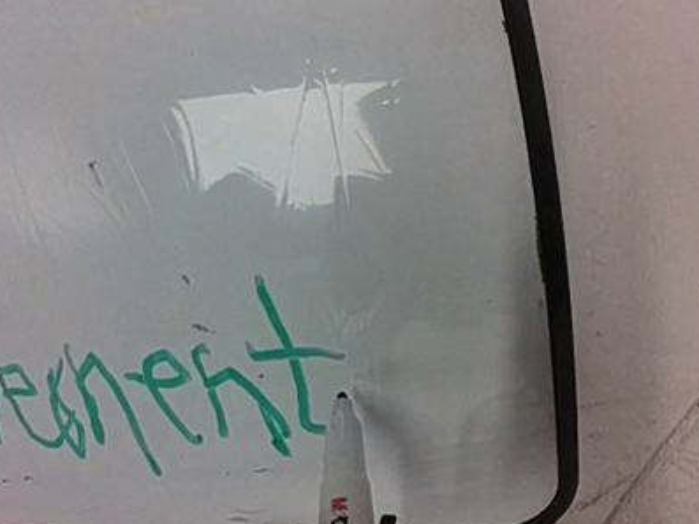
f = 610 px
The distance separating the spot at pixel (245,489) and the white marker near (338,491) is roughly 0.08 metres.
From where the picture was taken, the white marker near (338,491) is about 0.11 metres away.
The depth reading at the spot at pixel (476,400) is 0.15 metres.
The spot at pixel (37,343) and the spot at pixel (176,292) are 0.05 metres apart.
